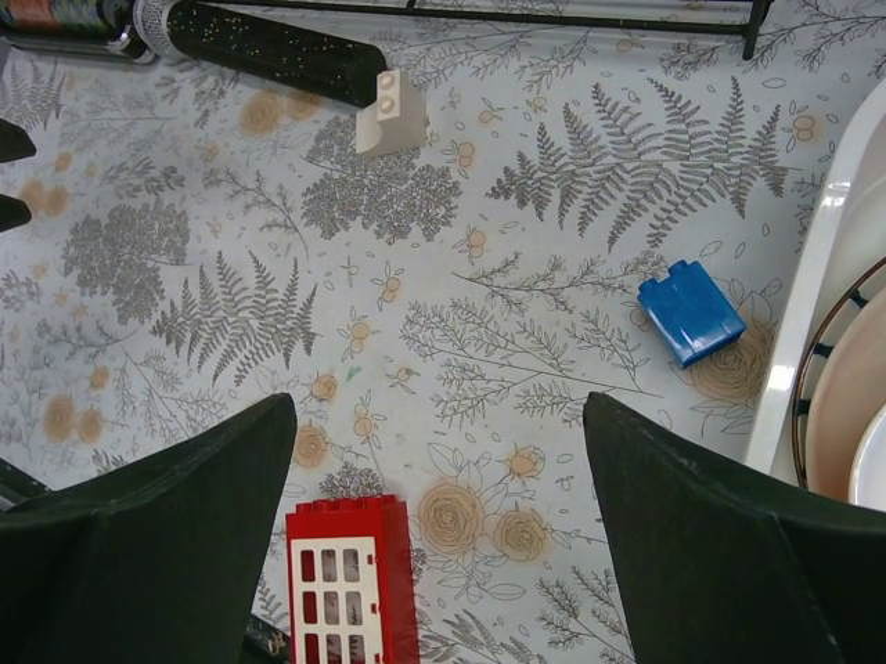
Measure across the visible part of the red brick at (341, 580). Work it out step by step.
Actual span ≈ 7.0 cm
Edge pixels: (286, 583), (411, 578)
Apparent span = sqrt((411 - 286)^2 + (583 - 578)^2) = 125 px
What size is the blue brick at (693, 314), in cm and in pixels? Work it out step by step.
Actual span ≈ 4.0 cm
Edge pixels: (668, 275), (716, 350)
Apparent span = sqrt((716 - 668)^2 + (350 - 275)^2) = 89 px
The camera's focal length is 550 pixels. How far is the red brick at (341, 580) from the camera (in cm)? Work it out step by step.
Distance from the camera = focal length * actual span / apparent span = 550 * 7.0 / 125 = 30.8 cm
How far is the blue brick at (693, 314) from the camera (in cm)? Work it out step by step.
Distance from the camera = focal length * actual span / apparent span = 550 * 4.0 / 89 = 24.7 cm
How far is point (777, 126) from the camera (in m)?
0.274
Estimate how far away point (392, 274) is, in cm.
34.7
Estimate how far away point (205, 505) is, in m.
0.095
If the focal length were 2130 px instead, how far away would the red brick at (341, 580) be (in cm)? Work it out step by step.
Distance from the camera = focal length * actual span / apparent span = 2130 * 7.0 / 125 = 119.3 cm
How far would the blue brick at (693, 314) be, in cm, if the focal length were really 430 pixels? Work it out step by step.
Distance from the camera = focal length * actual span / apparent span = 430 * 4.0 / 89 = 19.3 cm
